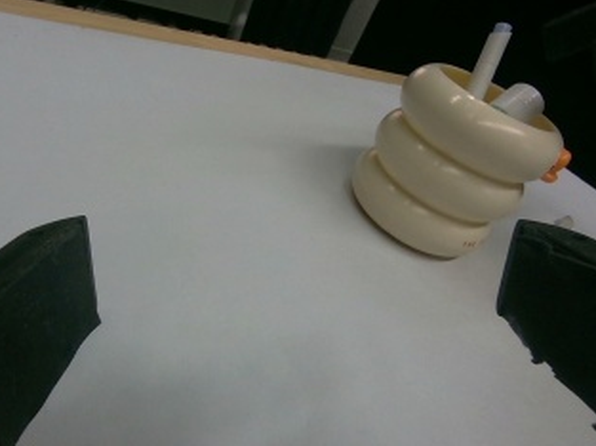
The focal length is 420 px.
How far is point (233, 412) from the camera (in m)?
0.151
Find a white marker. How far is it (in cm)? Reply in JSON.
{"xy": [490, 56], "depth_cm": 26.0}
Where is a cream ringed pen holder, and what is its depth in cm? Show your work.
Position in the image: (454, 157)
Opposite edges: (379, 124), (518, 203)
Span in pixels = sqrt((518 - 379)**2 + (203 - 124)**2) = 160 px
Actual span ~ 9.8 cm
Depth = focal length * actual span / span in pixels = 420 * 9.8 / 160 = 25.7 cm
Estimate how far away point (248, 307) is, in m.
0.191
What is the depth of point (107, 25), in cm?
39.3
